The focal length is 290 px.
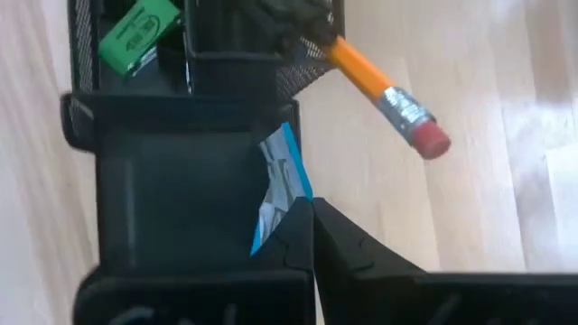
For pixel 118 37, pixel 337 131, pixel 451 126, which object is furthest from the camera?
pixel 451 126

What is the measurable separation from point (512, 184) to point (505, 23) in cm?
14.6

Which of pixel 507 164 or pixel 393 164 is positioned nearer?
pixel 393 164

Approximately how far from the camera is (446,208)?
0.783ft

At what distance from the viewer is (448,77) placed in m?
0.242

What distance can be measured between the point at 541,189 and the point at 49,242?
1.267 feet

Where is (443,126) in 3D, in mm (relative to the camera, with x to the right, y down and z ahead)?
(127, -30, 239)

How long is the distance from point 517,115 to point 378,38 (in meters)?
0.153

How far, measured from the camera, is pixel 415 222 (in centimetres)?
23.0

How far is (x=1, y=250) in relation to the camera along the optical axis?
0.156 m

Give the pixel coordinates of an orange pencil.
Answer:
(362, 67)

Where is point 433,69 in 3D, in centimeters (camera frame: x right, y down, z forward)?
(11.7, -7.6, 23.7)

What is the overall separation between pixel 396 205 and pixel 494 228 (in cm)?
10.4

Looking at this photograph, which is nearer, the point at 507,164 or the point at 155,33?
the point at 155,33

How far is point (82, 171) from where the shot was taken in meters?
0.167

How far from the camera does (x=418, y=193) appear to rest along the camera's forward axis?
231mm

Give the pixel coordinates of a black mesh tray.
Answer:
[172, 181]

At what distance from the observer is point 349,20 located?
21.7 centimetres

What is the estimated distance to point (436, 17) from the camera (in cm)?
24.0
